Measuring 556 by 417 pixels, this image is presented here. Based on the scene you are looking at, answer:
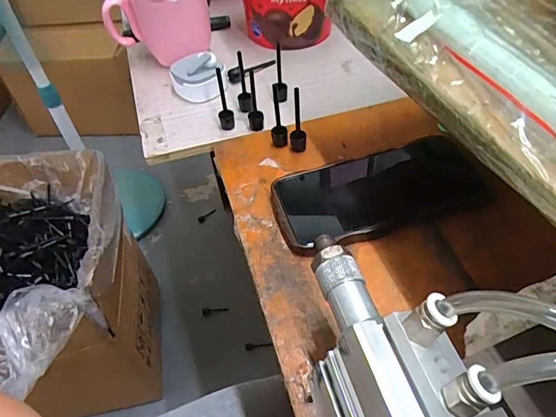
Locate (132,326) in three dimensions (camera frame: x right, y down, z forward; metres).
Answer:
(-0.281, 0.228, 0.853)

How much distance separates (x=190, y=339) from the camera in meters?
1.055

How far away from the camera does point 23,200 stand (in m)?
0.892

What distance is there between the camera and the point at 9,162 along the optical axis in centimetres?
84.0

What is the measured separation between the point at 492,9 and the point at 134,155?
129.4 centimetres

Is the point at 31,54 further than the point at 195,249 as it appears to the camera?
No

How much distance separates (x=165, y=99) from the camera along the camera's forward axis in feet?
1.544

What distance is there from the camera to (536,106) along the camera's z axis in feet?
0.631

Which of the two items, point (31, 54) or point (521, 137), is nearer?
point (521, 137)

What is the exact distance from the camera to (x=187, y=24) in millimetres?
511

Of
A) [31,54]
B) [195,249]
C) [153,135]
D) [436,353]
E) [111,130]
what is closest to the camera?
[436,353]

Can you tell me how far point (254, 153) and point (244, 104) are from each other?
2.86 inches

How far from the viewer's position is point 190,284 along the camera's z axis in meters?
1.161

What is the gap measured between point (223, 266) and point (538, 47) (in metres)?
1.025

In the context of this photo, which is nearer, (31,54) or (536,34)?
(536,34)

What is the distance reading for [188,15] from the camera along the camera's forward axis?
48.7 centimetres

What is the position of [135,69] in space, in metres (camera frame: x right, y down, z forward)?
(-0.169, -0.166, 0.528)

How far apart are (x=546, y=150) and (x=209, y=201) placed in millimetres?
1211

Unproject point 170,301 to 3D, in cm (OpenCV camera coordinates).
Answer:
(-27.4, 23.9, 112.6)

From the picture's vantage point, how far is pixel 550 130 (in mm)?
184

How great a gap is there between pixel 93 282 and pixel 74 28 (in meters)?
1.082

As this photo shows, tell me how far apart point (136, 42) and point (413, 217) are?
40.1 cm

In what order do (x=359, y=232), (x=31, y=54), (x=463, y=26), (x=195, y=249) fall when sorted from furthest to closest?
(x=195, y=249) > (x=31, y=54) > (x=359, y=232) > (x=463, y=26)
